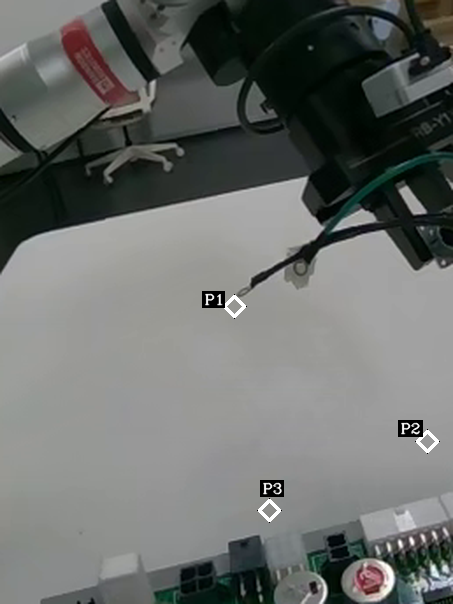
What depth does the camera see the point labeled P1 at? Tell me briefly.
Around 0.822 metres.
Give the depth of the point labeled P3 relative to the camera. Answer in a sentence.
The camera is 0.501 metres from the point labeled P3.
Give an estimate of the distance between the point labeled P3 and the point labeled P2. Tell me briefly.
Around 0.132 metres.
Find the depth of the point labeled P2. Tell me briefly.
Close to 0.529 metres.
